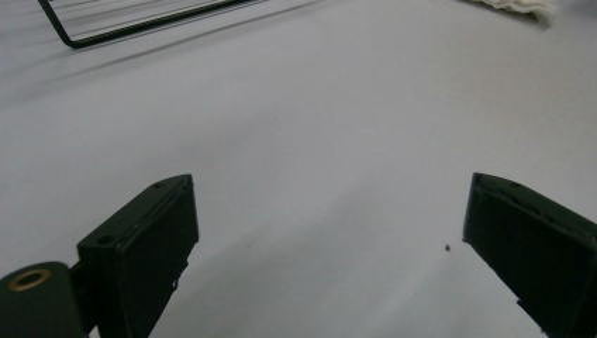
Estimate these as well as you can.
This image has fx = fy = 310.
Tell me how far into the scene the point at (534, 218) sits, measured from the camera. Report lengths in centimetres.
The point at (534, 218) appears at a camera distance of 7.0 cm.
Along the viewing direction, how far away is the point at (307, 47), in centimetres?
From the lens, the point at (307, 47) is about 22.4 cm away.
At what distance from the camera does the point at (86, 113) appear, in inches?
Relative to the camera, the point at (86, 113) sits at a depth of 6.4 in.
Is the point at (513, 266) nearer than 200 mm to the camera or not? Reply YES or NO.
YES
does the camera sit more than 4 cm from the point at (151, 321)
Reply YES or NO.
YES
